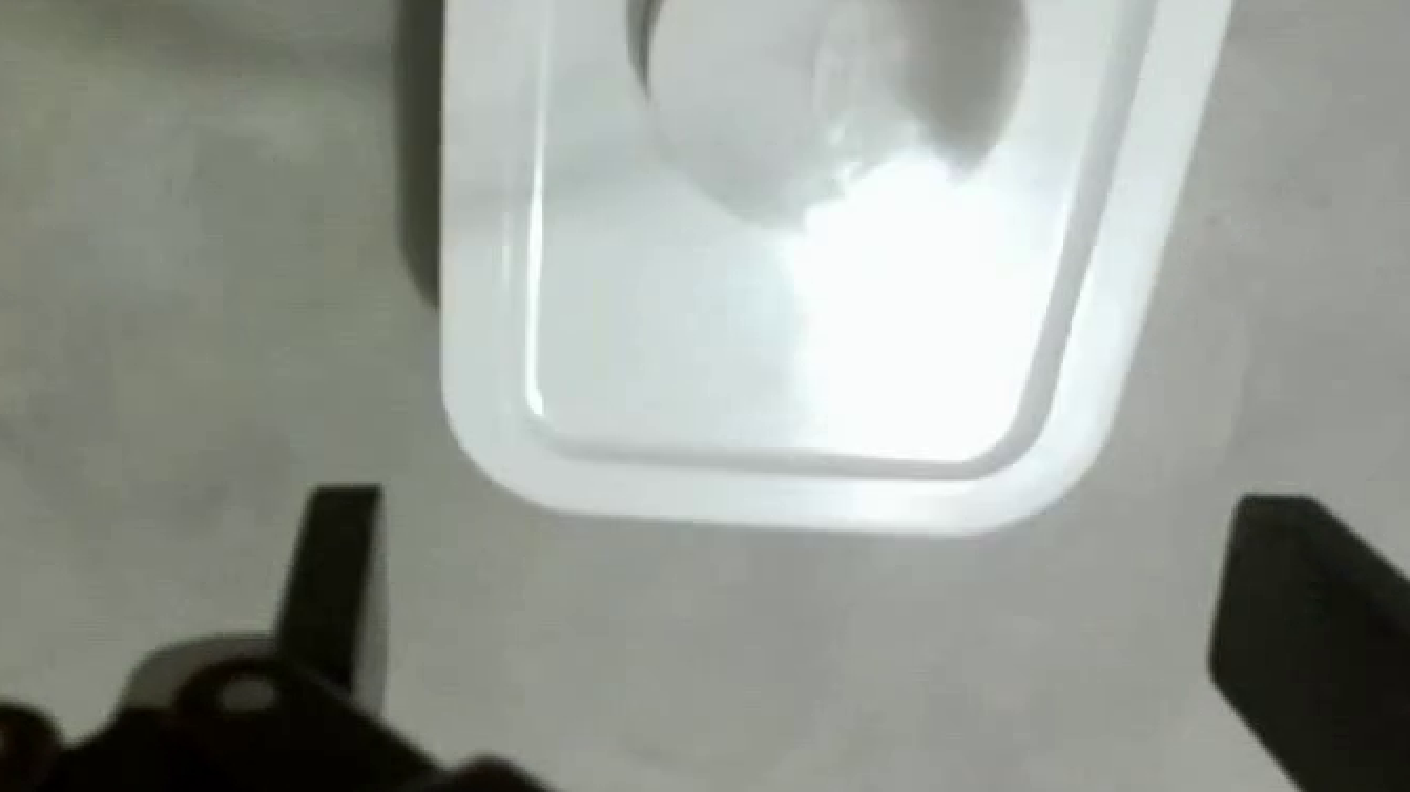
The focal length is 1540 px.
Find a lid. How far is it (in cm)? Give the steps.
Position in the image: (652, 332)
Endpoints: (445, 50), (1214, 74)
Size in pixels = √((1214 - 445)² + (74 - 50)²) = 769 px
Real size ≈ 12.3 cm
Distance = focal length · real size / size in pixels = 1540 · 12.3 / 769 = 24.6 cm
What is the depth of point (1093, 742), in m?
0.316
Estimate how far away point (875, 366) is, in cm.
27.4
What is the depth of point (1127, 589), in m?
0.297
